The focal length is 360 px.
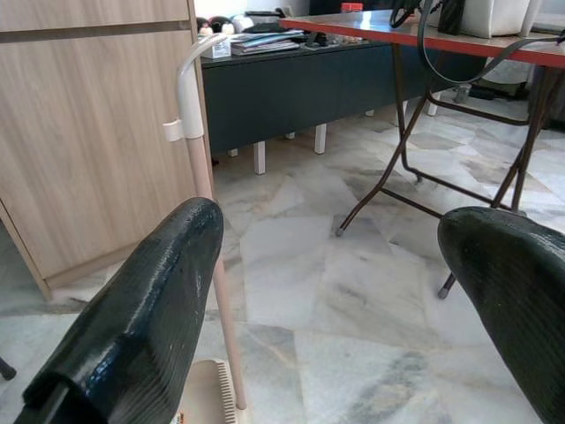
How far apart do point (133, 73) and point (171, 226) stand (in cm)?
97.7

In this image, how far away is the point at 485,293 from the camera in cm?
8.3

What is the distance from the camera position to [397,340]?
0.95 m

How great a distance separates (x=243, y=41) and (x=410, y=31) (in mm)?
672

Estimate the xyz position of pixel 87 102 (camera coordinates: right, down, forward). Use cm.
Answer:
(-48.9, -26.9, 87.8)

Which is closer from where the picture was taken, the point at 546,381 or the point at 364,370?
the point at 546,381

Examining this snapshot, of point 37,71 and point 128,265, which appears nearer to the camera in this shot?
point 128,265

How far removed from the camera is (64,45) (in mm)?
800

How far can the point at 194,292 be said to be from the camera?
0.08 metres

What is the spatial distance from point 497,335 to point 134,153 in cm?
105.9

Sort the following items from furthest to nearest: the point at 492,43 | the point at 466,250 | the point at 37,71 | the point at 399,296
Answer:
the point at 399,296, the point at 37,71, the point at 492,43, the point at 466,250

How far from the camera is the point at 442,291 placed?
3.536ft

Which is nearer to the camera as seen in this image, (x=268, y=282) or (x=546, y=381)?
(x=546, y=381)

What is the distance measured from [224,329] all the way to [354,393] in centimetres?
45.1

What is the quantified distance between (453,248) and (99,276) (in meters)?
1.20

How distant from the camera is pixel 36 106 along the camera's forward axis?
0.83m

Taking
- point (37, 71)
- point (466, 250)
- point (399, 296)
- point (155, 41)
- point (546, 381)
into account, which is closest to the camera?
point (546, 381)

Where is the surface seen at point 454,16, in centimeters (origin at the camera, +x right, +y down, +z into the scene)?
(38.2, -43.6, 79.1)

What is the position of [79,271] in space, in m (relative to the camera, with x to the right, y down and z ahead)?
(-0.616, 0.184, 1.066)

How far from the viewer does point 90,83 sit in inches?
33.95

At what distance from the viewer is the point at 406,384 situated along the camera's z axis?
854 millimetres

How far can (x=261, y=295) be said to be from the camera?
42.07 inches

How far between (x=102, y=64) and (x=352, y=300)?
0.92m
